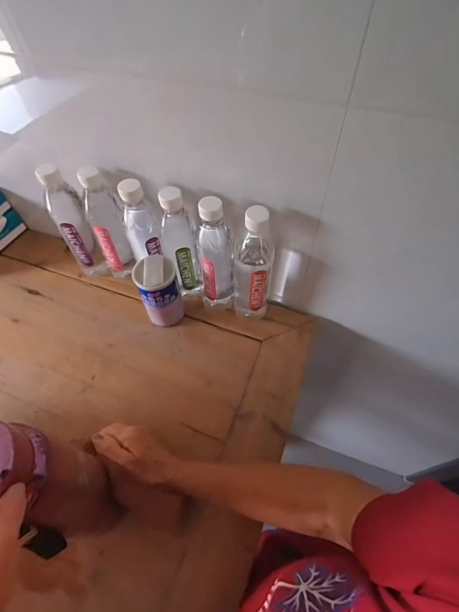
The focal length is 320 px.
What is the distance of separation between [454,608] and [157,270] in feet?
1.464

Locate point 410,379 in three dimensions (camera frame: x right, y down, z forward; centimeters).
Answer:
(38.6, 15.4, 68.6)

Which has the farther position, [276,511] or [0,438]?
[276,511]

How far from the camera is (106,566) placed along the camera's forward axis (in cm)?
41.1

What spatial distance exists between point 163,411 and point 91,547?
0.176 metres

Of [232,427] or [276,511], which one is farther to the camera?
[232,427]

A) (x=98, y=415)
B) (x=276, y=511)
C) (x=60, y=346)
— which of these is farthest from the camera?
(x=60, y=346)

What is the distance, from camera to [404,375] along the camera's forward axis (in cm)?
68.0

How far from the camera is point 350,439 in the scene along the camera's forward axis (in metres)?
1.095

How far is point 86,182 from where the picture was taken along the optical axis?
0.472m

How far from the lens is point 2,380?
53.6cm

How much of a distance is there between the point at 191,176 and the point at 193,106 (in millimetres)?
529

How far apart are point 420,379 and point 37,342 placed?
29.03 inches

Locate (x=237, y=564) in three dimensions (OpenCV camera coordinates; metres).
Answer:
(0.011, 0.310, 0.407)

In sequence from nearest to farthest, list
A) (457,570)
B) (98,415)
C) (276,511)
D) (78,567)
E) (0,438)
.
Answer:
(457,570) < (0,438) < (276,511) < (78,567) < (98,415)

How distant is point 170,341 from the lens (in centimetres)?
56.9

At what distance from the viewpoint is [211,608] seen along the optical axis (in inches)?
15.15

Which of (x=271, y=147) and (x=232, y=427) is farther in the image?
(x=232, y=427)

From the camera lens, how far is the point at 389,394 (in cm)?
77.2

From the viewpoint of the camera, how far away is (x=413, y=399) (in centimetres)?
75.9

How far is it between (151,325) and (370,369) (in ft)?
1.587

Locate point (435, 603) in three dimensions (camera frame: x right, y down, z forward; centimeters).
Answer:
(11.8, 16.9, 19.1)

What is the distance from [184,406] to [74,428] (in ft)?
0.527
